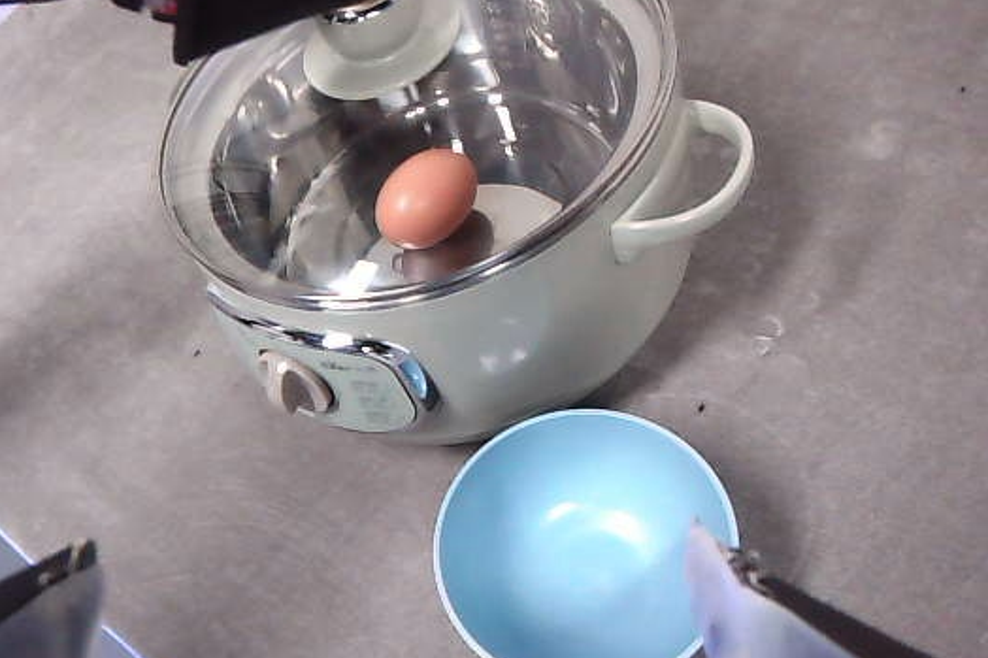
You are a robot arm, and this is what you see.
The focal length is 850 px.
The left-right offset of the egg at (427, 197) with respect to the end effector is 1.2 centimeters to the right.
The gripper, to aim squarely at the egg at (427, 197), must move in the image up.
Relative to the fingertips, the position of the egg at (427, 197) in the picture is higher.
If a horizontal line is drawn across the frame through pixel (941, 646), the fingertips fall above it.
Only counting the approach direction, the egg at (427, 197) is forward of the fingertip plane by 31.3 centimeters.
